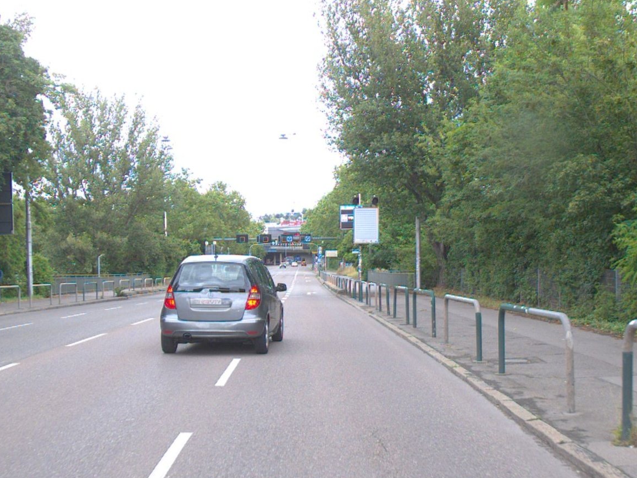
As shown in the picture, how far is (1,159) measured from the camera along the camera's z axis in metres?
32.9

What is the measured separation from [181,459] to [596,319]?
16.7 metres

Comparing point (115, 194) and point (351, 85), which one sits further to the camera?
point (115, 194)

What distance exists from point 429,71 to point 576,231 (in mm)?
20918

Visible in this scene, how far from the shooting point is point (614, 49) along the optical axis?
22602 millimetres

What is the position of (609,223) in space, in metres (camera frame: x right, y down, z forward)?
(7.20, -0.36, 21.97)

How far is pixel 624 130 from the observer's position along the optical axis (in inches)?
827

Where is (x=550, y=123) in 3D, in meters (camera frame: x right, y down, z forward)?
(6.96, -3.29, 26.55)

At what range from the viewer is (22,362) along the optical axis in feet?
43.3

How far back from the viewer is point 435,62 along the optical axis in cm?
4261

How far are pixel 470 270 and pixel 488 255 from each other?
3629 millimetres

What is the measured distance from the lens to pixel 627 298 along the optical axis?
759 inches

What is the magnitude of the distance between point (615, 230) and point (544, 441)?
15.3m

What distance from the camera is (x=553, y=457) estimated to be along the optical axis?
22.9 feet

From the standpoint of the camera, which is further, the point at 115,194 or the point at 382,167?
the point at 115,194

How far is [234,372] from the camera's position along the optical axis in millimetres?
11979

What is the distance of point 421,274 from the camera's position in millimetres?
49935

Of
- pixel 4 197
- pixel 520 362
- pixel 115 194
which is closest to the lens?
pixel 520 362

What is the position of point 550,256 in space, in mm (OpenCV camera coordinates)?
(6418, 454, 24465)

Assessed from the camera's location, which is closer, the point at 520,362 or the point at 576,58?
the point at 520,362

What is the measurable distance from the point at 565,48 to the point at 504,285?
40.8 ft

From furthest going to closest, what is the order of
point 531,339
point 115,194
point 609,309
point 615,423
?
point 115,194
point 609,309
point 531,339
point 615,423

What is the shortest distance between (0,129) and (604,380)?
2721 cm
